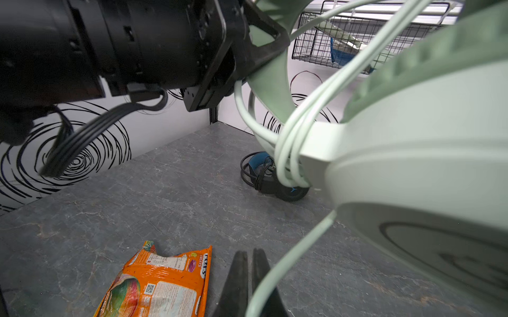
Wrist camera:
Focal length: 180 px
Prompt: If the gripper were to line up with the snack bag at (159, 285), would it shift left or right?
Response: left

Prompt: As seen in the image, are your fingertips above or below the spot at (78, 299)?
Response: above

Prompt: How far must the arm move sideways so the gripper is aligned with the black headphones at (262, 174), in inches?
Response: right by 1.5 in

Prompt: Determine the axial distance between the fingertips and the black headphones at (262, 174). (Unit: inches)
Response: about 12.7 in

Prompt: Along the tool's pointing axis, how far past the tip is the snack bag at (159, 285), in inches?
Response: about 3.6 in

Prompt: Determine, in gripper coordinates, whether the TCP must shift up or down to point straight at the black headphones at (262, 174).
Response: down

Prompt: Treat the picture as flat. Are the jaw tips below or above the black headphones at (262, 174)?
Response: below

